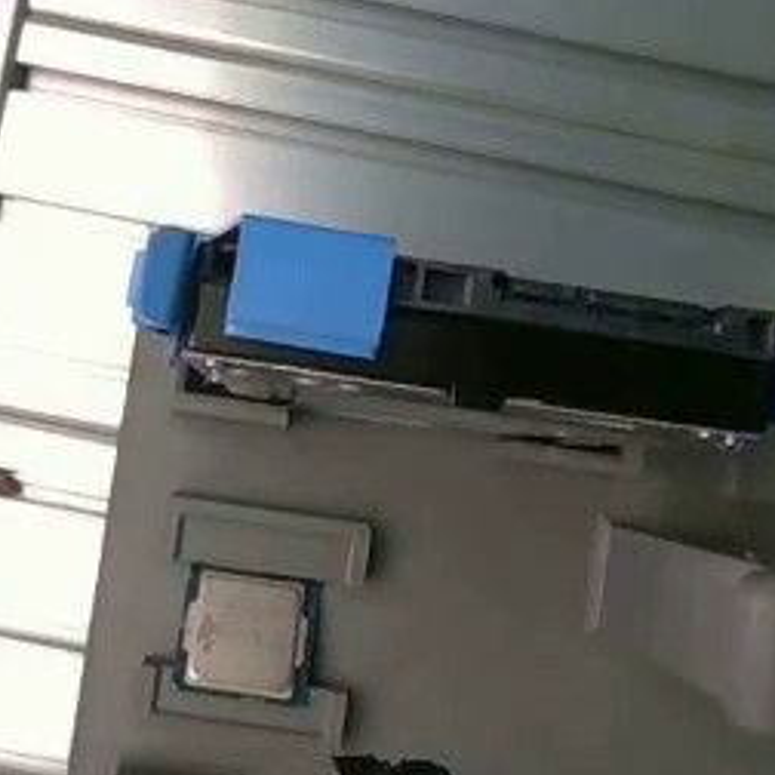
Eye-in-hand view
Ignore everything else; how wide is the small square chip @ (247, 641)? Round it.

3 cm

